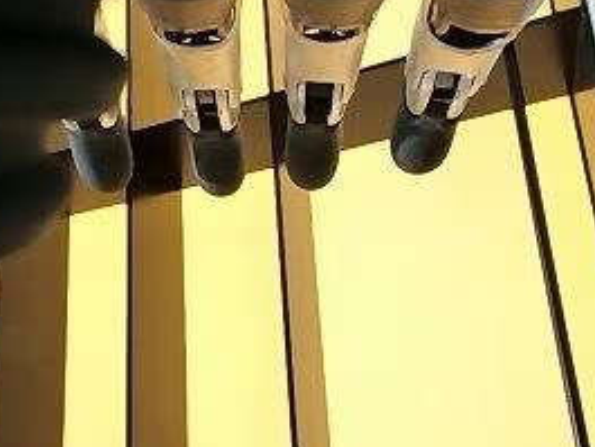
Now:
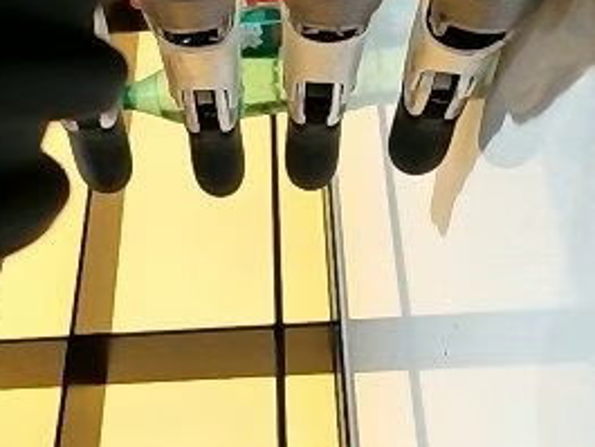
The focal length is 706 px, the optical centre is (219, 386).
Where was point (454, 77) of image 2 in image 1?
on the gripper
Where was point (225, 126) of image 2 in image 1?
on the gripper
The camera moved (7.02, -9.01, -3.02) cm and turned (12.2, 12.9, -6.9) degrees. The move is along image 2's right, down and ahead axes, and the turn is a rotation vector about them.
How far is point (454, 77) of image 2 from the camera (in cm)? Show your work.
In image 1: it moves with the camera, so can't triangulate
Depth ≈ 13.3 cm
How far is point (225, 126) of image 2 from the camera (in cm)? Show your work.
In image 1: it moves with the camera, so can't triangulate
Depth ≈ 15.6 cm
